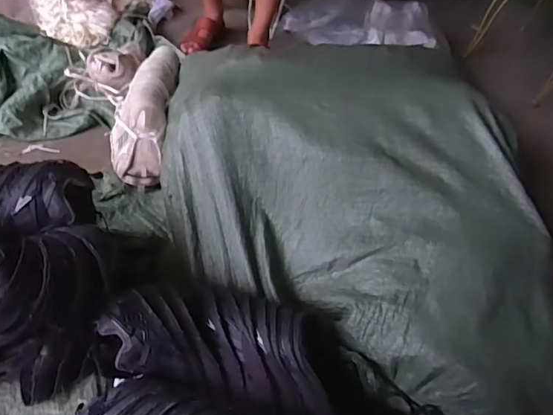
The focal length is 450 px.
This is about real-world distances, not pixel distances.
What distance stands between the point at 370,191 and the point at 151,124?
55.3cm

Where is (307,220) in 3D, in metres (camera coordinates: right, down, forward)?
(0.067, 0.032, 1.015)

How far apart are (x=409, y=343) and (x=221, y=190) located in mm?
486

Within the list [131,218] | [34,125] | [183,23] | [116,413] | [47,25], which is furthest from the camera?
[183,23]

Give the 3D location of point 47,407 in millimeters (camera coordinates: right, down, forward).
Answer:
(-423, 370, 766)

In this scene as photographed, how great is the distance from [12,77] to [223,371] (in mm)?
1000

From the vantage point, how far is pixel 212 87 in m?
0.994

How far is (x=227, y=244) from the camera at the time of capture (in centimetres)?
95.4

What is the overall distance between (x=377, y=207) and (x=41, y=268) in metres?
0.679

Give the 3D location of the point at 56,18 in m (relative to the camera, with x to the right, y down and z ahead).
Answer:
(-0.755, -0.638, 1.564)

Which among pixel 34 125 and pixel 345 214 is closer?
pixel 345 214

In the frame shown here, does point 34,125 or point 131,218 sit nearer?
point 131,218

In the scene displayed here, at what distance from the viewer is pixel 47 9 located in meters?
1.566

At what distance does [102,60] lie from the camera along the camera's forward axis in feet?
4.571

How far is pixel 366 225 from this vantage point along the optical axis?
997 millimetres

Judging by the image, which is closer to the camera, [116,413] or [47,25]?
[116,413]

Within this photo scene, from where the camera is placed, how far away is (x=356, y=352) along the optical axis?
0.897 meters

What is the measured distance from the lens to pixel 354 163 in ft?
3.173

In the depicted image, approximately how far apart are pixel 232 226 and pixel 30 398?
1.654 feet

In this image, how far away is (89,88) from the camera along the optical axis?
4.445ft

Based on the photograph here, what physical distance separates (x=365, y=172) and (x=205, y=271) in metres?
0.393

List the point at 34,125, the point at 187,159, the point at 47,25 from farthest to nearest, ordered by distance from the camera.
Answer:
the point at 47,25, the point at 34,125, the point at 187,159

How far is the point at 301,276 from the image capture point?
101.6 cm
